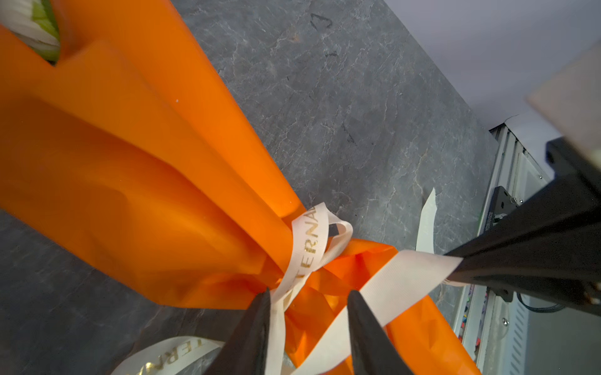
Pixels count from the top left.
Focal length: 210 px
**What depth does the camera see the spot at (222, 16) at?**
26.8cm

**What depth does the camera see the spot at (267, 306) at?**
8.9cm

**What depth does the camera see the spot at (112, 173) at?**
9.2cm

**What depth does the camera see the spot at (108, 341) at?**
14.2cm

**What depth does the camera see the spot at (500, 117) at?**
53.2cm

